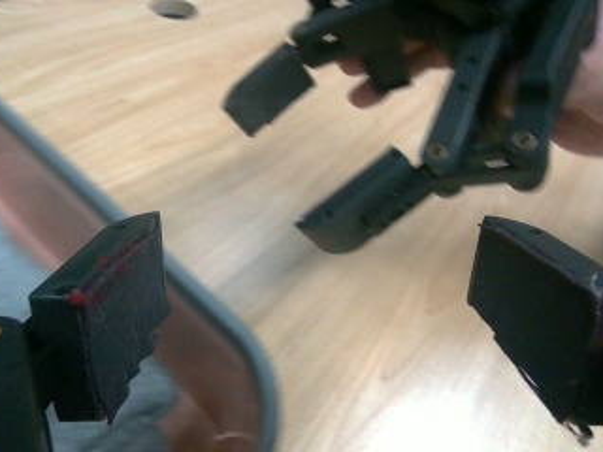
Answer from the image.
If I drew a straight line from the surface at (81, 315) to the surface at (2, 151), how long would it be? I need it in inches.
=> 7.6 in
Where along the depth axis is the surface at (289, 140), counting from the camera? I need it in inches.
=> 13.6 in
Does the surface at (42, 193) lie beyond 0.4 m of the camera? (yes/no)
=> no
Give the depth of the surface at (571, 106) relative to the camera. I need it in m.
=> 0.160 m
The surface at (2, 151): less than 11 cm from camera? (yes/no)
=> no
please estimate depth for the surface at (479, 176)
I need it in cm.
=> 12.2 cm
